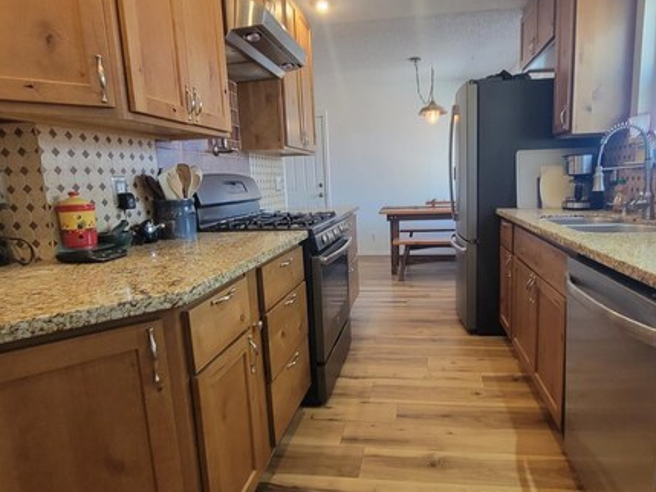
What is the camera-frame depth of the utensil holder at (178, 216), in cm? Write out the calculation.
Edge pixels: (153, 218), (198, 218)
True size across the view ≈ 19.5 cm
Size in the image = 198 - 153 = 45 px
Focal length ≈ 400 px
Distance from the camera = focal length · true size / size in the image = 400 · 19.5 / 45 = 173.3 cm
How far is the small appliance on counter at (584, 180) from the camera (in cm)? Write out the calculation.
Edge pixels: (584, 152), (584, 209)
True size across the view ≈ 35.4 cm
Size in the image = 209 - 152 = 57 px
Distance from the camera = focal length · true size / size in the image = 400 · 35.4 / 57 = 248.4 cm
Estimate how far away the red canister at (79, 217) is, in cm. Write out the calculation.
Edge pixels: (75, 191), (75, 250)
True size across the view ≈ 19.8 cm
Size in the image = 250 - 191 = 59 px
Distance from the camera = focal length · true size / size in the image = 400 · 19.8 / 59 = 134.2 cm
